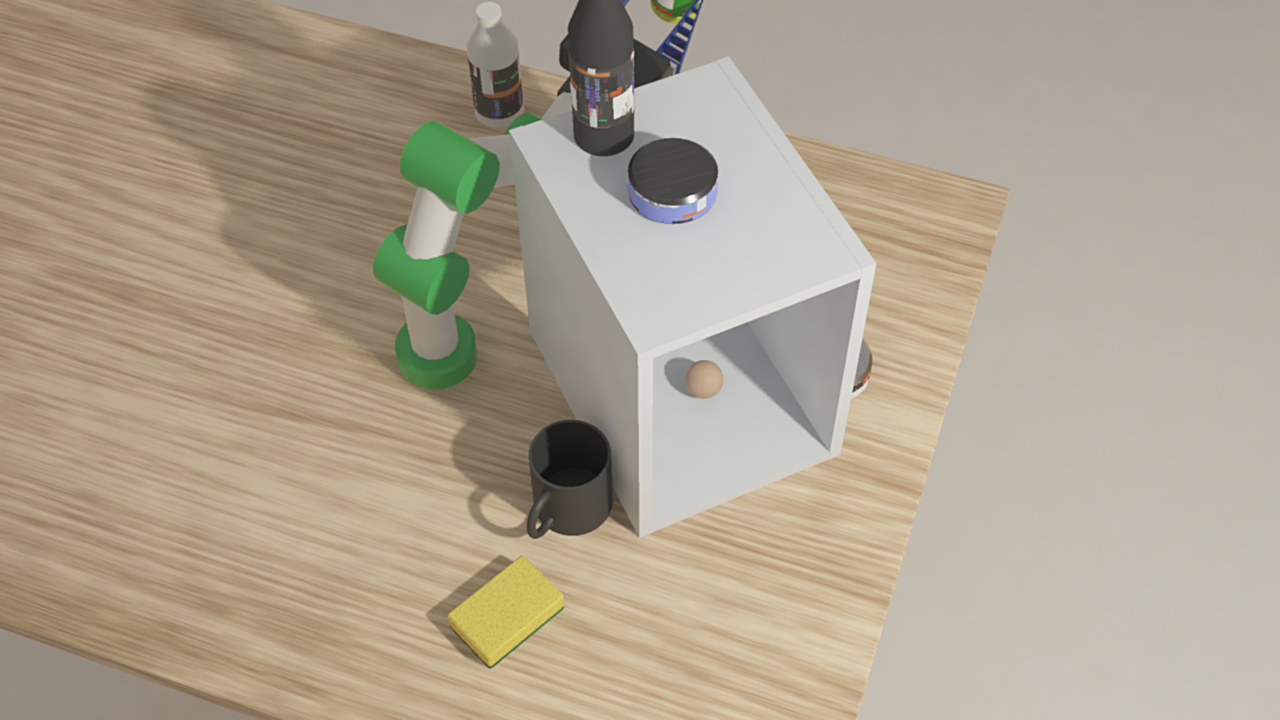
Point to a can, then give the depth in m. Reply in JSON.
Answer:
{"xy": [672, 180], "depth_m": 1.460}

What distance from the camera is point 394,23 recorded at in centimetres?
324.7

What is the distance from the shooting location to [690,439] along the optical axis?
5.620ft

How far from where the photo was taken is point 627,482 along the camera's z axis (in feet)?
5.308

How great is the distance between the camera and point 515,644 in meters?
1.578

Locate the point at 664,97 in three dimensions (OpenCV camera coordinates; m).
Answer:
(0.024, -0.262, 1.571)

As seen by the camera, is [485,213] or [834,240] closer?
[834,240]

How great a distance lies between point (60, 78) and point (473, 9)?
4.366 feet

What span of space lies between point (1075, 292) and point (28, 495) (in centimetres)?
185.8

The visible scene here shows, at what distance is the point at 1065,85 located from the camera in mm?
3136

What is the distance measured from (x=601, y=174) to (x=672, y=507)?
0.374 m

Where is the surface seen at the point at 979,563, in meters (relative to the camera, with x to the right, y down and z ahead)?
(0.543, 0.325, 2.519)

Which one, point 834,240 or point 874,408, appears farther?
point 874,408

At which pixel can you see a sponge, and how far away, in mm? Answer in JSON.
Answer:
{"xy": [506, 611], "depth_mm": 1579}

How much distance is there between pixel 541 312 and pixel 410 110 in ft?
1.467

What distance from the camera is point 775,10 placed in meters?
3.265

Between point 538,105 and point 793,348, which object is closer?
point 793,348

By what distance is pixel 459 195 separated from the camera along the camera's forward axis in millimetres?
1575

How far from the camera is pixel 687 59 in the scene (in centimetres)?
318.3
